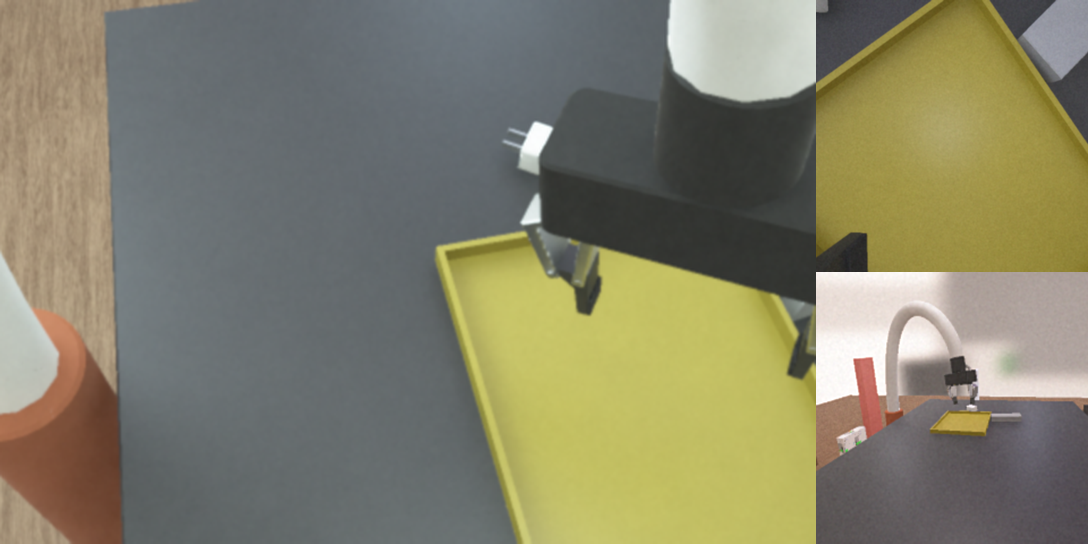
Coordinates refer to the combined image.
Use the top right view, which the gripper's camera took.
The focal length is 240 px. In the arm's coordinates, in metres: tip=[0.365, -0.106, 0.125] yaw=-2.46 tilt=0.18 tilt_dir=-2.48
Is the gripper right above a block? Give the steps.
Block: at (1069, 33)
Going straight down, the gripper lands at: (964, 197)
Offset right in the image ≈ 0.072 m
Offset up in the image ≈ 0.124 m
Image right, in the arm's axes = (cos(yaw), sin(yaw)) = (cos(-2.46), sin(-2.46)) = (-0.777, -0.630)
Image up, in the arm's axes = (-sin(yaw), cos(yaw)) = (0.630, -0.777)
Move = offset right × image right + offset up × image up = 0.072 × (-0.777, -0.630) + 0.124 × (0.630, -0.777) = (0.022, -0.142) m
Goal = tip + move = (0.365, -0.106) + (0.022, -0.142) = (0.387, -0.248) m
Distance to move = √(0.022² + (-0.142)²) = 0.144 m
Lined up (within 0.02 m)? 0.144 ≥ 0.02, so no
